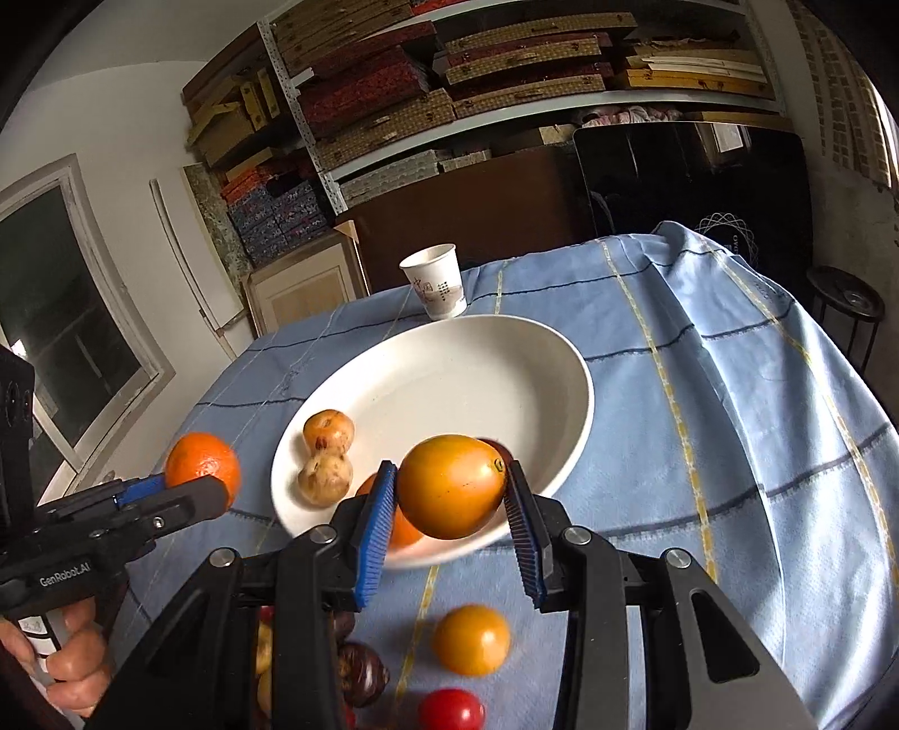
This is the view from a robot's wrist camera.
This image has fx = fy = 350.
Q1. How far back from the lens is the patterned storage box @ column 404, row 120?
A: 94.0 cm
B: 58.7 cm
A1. A

